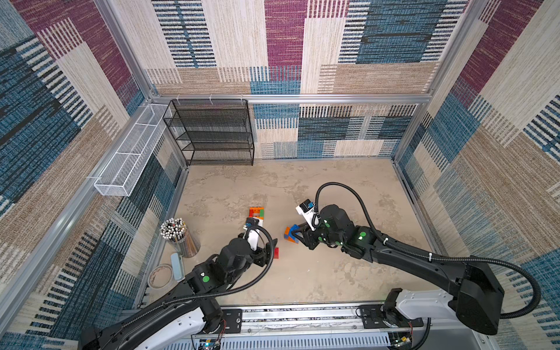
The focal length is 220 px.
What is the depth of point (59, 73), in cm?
57.0
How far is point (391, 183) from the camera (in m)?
1.143
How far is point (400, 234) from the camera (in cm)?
96.2
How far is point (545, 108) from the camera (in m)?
0.552
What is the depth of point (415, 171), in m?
1.109
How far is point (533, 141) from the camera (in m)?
0.580
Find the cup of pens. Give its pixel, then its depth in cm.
(176, 231), 76.6 cm
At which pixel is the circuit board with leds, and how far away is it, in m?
(399, 340), 0.723 m
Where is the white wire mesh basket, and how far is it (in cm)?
(120, 177), 71.6 cm
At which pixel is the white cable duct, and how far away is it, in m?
(241, 341), 0.720 m
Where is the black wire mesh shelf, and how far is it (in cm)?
(208, 132), 112.0 cm
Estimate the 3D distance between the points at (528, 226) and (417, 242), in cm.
36.5
